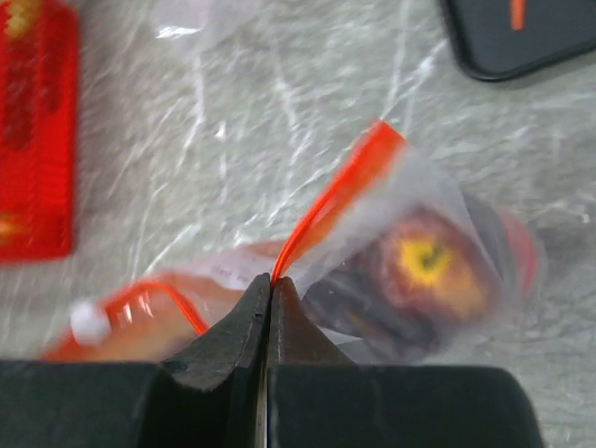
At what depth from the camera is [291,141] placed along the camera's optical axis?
1.518ft

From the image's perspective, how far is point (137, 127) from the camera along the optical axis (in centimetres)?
57.7

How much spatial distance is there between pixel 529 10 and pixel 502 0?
25 mm

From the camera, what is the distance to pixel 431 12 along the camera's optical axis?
40.9 centimetres

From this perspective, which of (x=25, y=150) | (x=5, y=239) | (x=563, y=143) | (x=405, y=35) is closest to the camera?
(x=563, y=143)

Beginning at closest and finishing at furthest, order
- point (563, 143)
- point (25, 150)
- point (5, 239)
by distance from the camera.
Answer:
point (563, 143) → point (5, 239) → point (25, 150)

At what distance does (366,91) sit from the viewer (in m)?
0.430

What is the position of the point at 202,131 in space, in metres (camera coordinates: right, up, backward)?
(-0.114, 0.110, -0.523)

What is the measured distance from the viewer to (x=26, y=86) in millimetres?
565

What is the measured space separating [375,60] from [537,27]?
138mm

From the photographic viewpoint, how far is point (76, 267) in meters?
0.602

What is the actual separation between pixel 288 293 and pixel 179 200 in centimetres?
42.8

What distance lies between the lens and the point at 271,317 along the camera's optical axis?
10.8cm

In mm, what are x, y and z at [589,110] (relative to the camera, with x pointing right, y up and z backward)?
(225, 88, -341)

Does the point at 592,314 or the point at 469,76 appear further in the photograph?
the point at 469,76

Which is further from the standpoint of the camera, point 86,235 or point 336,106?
point 86,235

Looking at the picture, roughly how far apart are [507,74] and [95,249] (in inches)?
20.64

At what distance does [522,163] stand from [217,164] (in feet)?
1.027

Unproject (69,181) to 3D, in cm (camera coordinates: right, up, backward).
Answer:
(-32.6, 6.0, -61.6)

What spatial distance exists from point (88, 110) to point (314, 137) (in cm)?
37.6

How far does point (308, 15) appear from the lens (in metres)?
0.472

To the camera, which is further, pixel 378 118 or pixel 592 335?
pixel 378 118

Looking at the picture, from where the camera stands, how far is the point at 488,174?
1.211ft
